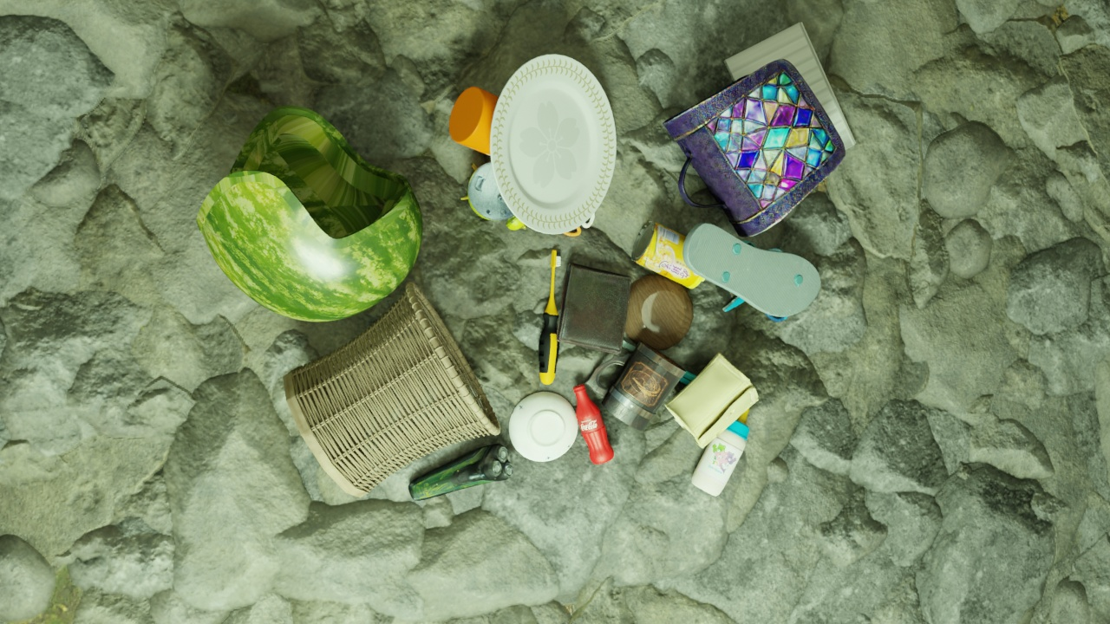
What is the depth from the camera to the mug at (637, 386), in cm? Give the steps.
Edge pixels: (657, 352), (610, 415)
Real size across the line of sight ≈ 11.5 cm
Apparent size = sqrt((657 - 610)^2 + (415 - 352)^2) = 79 px
Focal length ≈ 800 px
Distance = focal length * real size / apparent size = 800 * 11.5 / 79 = 116.5 cm
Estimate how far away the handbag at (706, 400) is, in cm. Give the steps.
Edge pixels: (682, 428), (740, 371)
Real size across the line of sight ≈ 12.0 cm
Apparent size = sqrt((740 - 682)^2 + (428 - 371)^2) = 81 px
Distance = focal length * real size / apparent size = 800 * 12.0 / 81 = 118.5 cm
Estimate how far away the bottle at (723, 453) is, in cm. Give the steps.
Edge pixels: (748, 410), (705, 492)
Real size across the line of sight ≈ 14.2 cm
Apparent size = sqrt((748 - 705)^2 + (492 - 410)^2) = 93 px
Distance = focal length * real size / apparent size = 800 * 14.2 / 93 = 122.2 cm
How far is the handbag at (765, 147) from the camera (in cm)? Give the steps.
Edge pixels: (681, 195), (826, 113)
Real size across the line of sight ≈ 24.4 cm
Apparent size = sqrt((826 - 681)^2 + (195 - 113)^2) = 167 px
Distance = focal length * real size / apparent size = 800 * 24.4 / 167 = 116.9 cm
